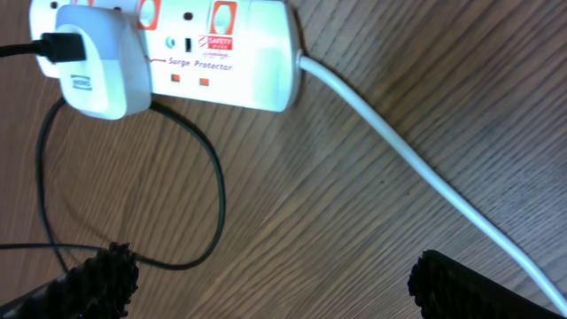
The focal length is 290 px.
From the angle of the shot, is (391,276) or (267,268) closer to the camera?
(391,276)

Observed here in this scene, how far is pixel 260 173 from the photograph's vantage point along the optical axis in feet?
0.76

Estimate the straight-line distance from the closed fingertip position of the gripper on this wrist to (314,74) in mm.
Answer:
125

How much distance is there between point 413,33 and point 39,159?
0.36 metres

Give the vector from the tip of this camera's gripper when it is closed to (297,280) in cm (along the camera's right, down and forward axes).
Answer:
(1.5, 7.5, 16.4)

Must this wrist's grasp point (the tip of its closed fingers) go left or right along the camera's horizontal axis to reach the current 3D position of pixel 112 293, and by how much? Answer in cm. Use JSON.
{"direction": "left", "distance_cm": 4.8}

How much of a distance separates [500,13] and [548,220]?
133mm

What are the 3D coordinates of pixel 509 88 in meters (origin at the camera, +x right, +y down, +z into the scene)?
(0.133, -0.041, 0.166)

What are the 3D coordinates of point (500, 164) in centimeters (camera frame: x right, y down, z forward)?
(13.9, 0.4, 18.1)

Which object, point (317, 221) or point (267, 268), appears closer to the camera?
point (317, 221)

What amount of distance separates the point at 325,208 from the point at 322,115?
7.4 centimetres

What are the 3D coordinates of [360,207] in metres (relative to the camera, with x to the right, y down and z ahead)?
(0.060, 0.037, 0.218)

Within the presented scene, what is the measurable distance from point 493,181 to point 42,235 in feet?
1.52

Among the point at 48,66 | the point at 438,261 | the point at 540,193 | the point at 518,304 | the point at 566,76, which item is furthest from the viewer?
the point at 48,66

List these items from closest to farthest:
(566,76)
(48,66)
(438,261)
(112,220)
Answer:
(438,261)
(566,76)
(48,66)
(112,220)

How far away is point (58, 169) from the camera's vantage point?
297mm

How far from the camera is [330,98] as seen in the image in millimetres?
197

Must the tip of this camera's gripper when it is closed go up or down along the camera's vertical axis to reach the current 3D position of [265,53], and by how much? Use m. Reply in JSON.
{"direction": "up", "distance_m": 0.097}

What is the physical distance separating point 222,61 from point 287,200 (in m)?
0.12

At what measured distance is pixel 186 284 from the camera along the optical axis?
30.3 centimetres

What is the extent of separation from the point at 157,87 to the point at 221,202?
10.6 cm

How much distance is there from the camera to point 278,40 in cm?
16.7

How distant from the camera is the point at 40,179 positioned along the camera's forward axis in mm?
307

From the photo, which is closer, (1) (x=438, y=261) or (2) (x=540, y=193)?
(1) (x=438, y=261)

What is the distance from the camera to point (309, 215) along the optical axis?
23.2 cm

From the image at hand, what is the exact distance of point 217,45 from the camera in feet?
0.58

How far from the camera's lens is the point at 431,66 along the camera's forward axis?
0.565 ft
